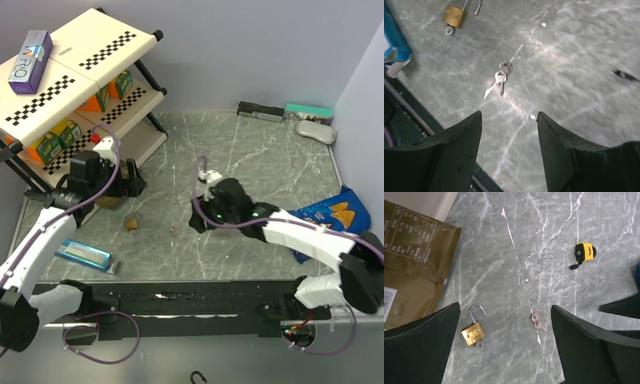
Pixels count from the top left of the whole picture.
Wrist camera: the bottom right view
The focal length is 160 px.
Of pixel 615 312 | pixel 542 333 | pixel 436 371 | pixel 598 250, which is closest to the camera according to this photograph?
pixel 436 371

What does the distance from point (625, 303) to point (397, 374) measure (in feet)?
1.03

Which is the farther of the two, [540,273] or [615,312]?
[540,273]

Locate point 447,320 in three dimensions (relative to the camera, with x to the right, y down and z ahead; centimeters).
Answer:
(-5.0, 2.5, 12.2)

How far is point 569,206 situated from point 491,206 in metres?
0.22

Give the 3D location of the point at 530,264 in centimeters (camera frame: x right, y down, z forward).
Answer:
(4.4, -5.6, 36.8)

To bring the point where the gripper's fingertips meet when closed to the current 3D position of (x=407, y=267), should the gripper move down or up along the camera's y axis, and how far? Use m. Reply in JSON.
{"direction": "up", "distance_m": 0.051}

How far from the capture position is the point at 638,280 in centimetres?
46.7

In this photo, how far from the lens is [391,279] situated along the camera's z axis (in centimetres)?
22.7

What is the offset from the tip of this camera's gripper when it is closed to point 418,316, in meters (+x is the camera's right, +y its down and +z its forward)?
(-0.139, 0.025, 0.091)

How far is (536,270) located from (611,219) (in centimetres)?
31.8

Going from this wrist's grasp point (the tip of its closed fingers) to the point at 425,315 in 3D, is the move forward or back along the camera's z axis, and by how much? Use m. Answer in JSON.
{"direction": "forward", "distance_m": 0.096}

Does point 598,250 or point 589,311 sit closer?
point 589,311

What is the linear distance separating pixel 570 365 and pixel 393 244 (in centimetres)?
28.6

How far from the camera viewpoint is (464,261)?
319 millimetres

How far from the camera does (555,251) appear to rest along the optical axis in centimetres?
39.5

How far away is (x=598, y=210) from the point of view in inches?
18.12

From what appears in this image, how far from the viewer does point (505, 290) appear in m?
0.34

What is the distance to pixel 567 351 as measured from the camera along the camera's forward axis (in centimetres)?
10.5

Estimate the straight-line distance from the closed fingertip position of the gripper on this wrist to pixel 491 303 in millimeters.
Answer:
184

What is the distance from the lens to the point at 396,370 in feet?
0.23

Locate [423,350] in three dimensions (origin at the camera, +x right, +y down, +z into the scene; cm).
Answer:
(-5.0, 3.5, 8.9)

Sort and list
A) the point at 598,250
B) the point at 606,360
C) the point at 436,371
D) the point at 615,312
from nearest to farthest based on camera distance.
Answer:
the point at 606,360 → the point at 436,371 → the point at 615,312 → the point at 598,250

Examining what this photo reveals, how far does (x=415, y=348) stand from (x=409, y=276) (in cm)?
19.9

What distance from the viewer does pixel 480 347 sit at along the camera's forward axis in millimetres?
314

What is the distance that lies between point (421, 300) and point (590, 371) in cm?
25.0

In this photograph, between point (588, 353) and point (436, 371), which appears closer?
point (588, 353)
